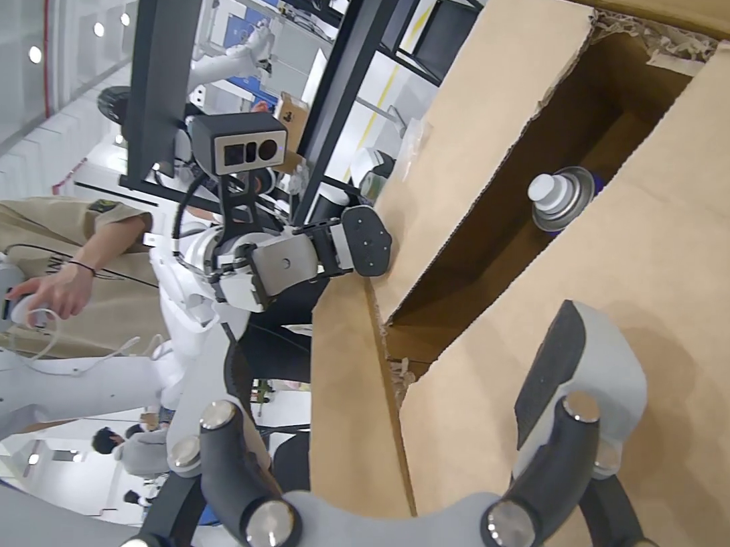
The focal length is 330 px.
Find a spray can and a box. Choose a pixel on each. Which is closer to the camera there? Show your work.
Spray can: at (560, 196), depth ≈ 19.8 cm
Box: at (708, 246), depth ≈ 8.8 cm
Depths: 8.8 < 19.8
Closer: box
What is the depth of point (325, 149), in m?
0.666
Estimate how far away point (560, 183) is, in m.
0.198
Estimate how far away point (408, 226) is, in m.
0.262
